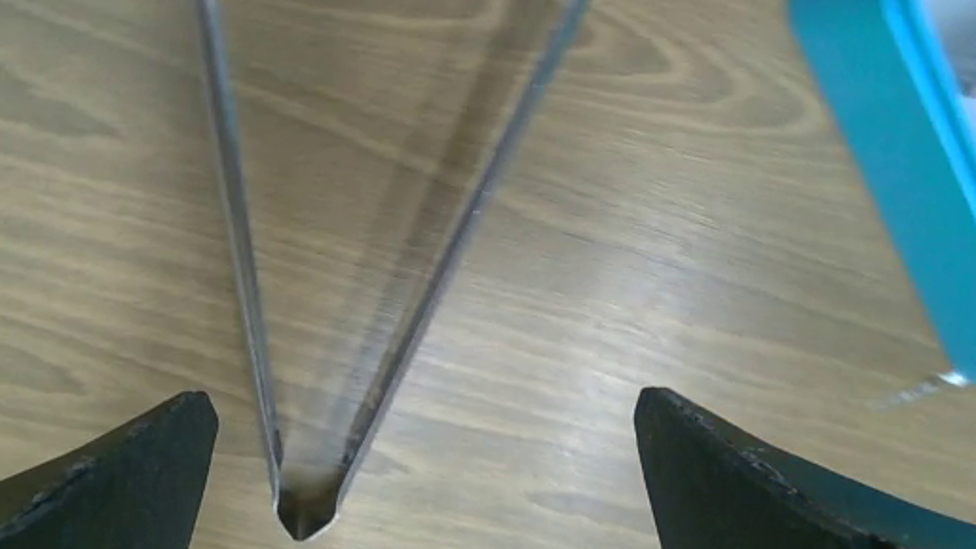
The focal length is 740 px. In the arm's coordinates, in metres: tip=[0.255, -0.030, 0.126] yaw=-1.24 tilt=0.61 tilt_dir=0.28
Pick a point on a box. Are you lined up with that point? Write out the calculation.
Box: pixel (919, 179)
Where the gripper would land if it went straight down: (413, 275)
Offset right in the picture ≈ 0.156 m
Offset up in the picture ≈ 0.035 m
Picture right, in the arm's axes = (cos(yaw), sin(yaw)) = (cos(-1.24), sin(-1.24)) = (0.325, -0.946)
Picture up, in the arm's axes = (-sin(yaw), cos(yaw)) = (0.946, 0.325)
Move = offset right × picture right + offset up × picture up = 0.156 × (0.325, -0.946) + 0.035 × (0.946, 0.325) = (0.084, -0.136) m
Goal = tip + move = (0.255, -0.030) + (0.084, -0.136) = (0.339, -0.166) m
Length of the move = √(0.084² + (-0.136)²) = 0.160 m
Lined up (within 0.02 m)? 0.160 ≥ 0.02, so no
